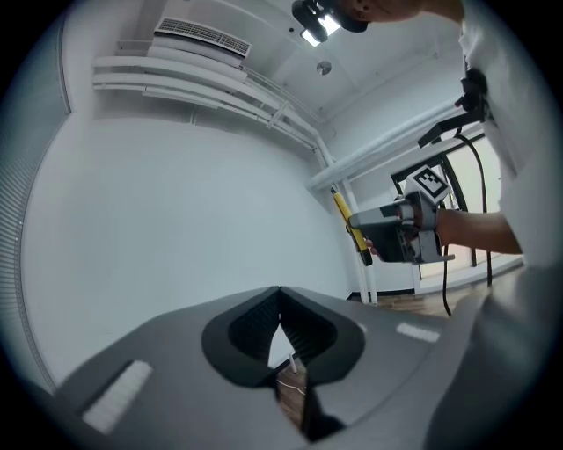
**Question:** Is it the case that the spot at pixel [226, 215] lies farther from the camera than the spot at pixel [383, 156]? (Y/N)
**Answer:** N

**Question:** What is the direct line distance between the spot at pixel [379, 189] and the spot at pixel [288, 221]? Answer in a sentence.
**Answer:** The spot at pixel [379, 189] and the spot at pixel [288, 221] are 98.8 cm apart.

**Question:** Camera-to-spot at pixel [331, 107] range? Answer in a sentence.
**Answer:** The spot at pixel [331, 107] is at a depth of 133.5 cm.

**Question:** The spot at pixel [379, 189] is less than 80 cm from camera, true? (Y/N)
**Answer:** N

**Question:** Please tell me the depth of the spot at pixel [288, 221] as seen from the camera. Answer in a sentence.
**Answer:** Looking through the camera, the spot at pixel [288, 221] is about 108.4 cm away.

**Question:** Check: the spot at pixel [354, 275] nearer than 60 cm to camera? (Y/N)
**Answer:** N

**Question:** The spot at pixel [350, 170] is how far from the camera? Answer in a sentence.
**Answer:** Judging by eye, the spot at pixel [350, 170] is 115.3 cm from the camera.

